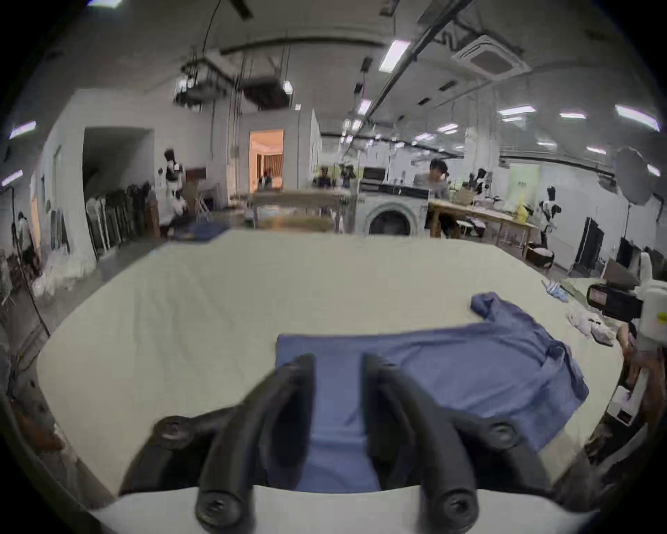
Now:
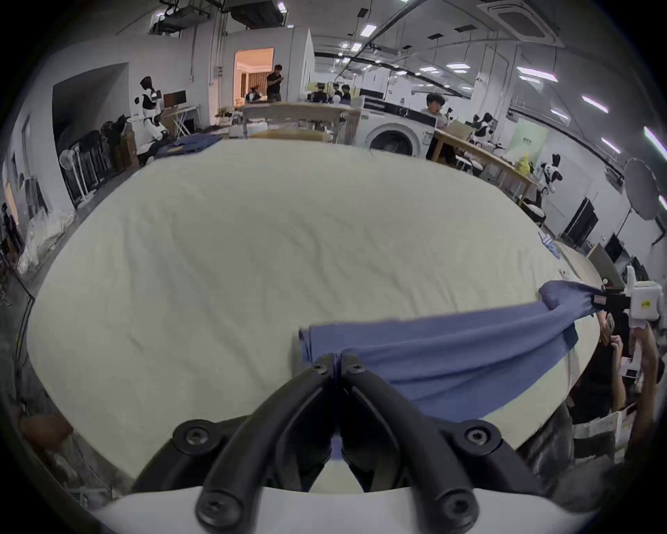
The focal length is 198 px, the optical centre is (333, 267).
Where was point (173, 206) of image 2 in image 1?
[179, 296]
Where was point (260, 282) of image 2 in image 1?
[235, 377]
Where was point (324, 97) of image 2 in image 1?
[328, 181]
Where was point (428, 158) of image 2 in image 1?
[426, 231]
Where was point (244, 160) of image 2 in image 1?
[244, 255]
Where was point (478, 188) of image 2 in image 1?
[475, 254]
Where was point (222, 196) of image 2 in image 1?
[218, 294]
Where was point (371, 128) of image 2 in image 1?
[369, 211]
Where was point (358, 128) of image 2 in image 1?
[357, 213]
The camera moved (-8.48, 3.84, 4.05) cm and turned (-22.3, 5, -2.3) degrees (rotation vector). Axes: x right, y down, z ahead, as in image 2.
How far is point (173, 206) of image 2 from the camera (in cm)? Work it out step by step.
In image 1: (179, 296)
Lens distortion: too large to triangulate
Depth: about 32.0 cm
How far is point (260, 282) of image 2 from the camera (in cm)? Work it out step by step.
In image 1: (235, 377)
Lens distortion: too large to triangulate
Depth: about 23.5 cm
